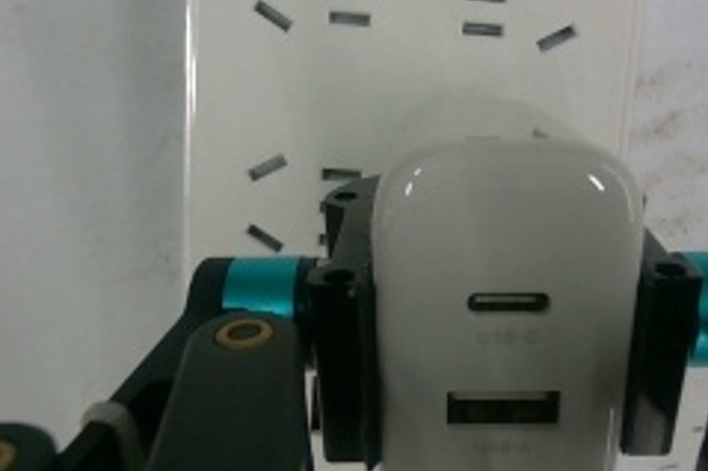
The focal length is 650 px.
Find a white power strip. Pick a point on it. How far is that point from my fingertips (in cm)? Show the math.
Where the fingertips would meet: at (476, 303), depth ≈ 11.2 cm
White power strip: at (371, 13), depth ≈ 12.1 cm
Ahead = object depth - fingertip depth = 12.1 - 11.2 = 0.9 cm
Right of the fingertips ≈ -1.9 cm
Down from the fingertips ≈ -5.4 cm
Total distance = √(ahead² + right² + down²) = √(0.9² + (-1.9)² + (-5.4)²) = 5.8 cm
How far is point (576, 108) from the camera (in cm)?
12.5
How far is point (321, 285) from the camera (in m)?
0.081
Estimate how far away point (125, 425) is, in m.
0.069
